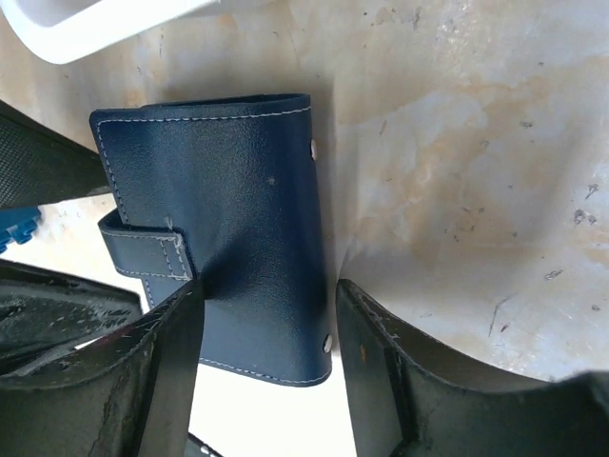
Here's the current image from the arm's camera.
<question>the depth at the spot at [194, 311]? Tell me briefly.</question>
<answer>I'd estimate 125 mm.</answer>
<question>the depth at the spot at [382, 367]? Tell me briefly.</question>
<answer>I'd estimate 87 mm.</answer>
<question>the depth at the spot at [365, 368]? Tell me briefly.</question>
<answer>I'd estimate 102 mm.</answer>
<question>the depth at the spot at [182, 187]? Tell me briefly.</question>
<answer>I'd estimate 128 mm.</answer>
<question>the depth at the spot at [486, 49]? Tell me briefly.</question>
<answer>I'd estimate 101 mm.</answer>
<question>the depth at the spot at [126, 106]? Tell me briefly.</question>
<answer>I'd estimate 168 mm.</answer>
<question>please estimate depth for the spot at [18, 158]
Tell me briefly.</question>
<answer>Maybe 157 mm.</answer>
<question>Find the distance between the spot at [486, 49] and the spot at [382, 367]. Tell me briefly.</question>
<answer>About 78 mm apart.</answer>
